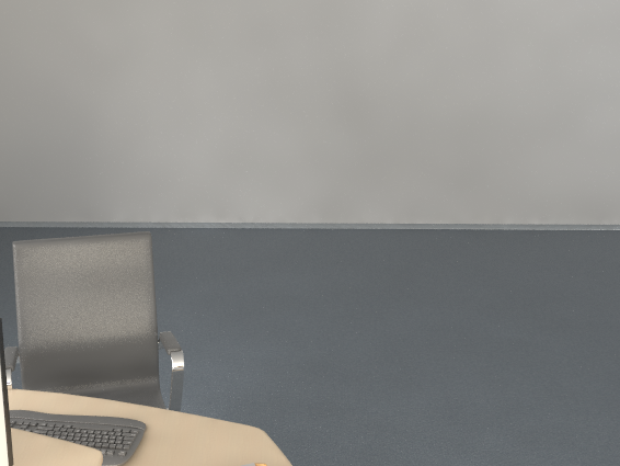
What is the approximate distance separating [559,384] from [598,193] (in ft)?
7.88

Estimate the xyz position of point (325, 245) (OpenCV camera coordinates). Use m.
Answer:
(0.10, 0.08, 6.44)

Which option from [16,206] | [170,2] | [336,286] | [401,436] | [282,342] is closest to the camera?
[401,436]

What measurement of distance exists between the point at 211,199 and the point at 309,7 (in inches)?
58.0

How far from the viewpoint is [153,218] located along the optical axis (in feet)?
22.1

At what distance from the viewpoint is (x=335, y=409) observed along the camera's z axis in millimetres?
4433

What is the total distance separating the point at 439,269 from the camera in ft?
19.9

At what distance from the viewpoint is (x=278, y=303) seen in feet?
18.2

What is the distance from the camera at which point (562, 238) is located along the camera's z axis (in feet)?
21.7

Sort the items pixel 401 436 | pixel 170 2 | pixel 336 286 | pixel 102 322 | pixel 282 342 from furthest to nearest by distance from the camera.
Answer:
1. pixel 170 2
2. pixel 336 286
3. pixel 282 342
4. pixel 401 436
5. pixel 102 322

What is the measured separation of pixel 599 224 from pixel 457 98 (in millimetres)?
1363

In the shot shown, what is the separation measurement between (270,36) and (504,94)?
1613 millimetres

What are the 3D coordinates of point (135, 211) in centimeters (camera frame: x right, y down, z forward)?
(-121, -15, 671)

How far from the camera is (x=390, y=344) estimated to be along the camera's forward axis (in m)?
5.06

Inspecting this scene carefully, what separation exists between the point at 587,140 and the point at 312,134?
187cm

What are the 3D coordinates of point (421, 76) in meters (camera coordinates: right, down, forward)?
(0.74, -1.04, 6.42)

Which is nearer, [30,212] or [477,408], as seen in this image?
[477,408]

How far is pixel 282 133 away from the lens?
654cm

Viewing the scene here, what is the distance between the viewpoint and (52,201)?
6673 millimetres

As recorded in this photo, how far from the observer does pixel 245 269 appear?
6.01 m

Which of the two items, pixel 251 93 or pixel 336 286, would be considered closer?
pixel 336 286

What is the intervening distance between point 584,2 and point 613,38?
0.32 m

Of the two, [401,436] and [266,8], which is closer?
[401,436]
